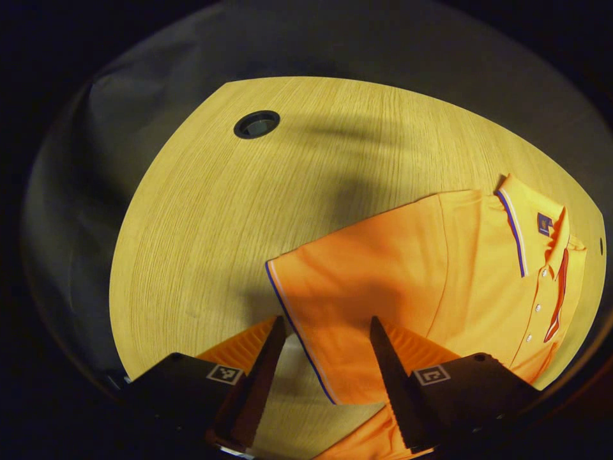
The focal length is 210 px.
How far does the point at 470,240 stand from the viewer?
0.446 ft

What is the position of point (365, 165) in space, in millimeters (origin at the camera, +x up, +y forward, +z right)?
(67, 172, 52)

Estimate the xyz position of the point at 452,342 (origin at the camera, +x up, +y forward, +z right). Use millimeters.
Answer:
(-107, 114, 120)

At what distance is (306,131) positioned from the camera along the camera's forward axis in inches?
7.57

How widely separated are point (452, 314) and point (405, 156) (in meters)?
0.169

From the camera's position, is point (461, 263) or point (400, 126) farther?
point (400, 126)

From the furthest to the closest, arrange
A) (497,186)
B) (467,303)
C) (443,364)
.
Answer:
(497,186), (467,303), (443,364)

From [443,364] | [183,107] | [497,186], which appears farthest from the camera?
[183,107]

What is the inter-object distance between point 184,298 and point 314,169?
181 mm

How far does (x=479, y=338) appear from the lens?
0.109m

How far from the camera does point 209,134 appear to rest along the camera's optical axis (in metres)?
0.213

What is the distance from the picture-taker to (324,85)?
0.218 metres

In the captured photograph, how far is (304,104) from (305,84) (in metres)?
0.065

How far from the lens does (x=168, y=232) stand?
0.587ft

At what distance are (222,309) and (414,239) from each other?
6.74 inches

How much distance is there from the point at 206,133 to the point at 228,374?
27.6 cm

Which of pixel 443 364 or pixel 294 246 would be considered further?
pixel 294 246

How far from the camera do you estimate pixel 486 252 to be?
130 mm

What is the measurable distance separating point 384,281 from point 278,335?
3.54 inches

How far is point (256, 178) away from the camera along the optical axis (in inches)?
7.16

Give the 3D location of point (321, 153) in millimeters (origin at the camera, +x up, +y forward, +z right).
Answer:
(83, 181, 13)

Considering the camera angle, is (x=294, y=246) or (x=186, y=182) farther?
(x=186, y=182)

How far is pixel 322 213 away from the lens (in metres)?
0.164
